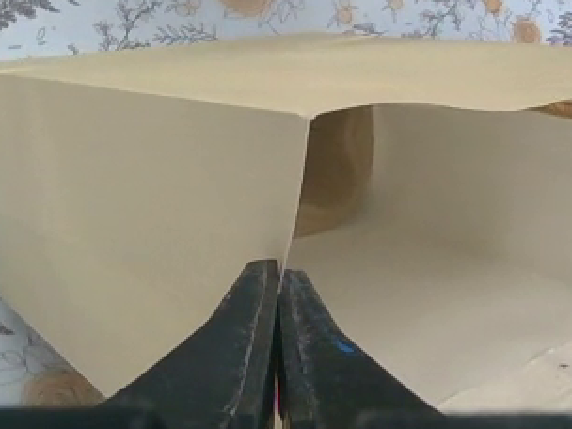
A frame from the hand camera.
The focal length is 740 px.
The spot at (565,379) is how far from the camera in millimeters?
Approximately 259 millimeters.
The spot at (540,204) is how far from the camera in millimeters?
Approximately 346 millimeters.
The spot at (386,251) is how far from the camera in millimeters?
Approximately 407 millimeters.
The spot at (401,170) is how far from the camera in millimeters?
Approximately 426 millimeters.
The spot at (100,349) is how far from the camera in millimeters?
Approximately 248 millimeters.
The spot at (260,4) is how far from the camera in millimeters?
Approximately 500 millimeters.
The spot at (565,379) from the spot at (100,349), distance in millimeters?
Looks like 161 millimeters.
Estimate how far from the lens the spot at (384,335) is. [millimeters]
Close to 307 millimeters.
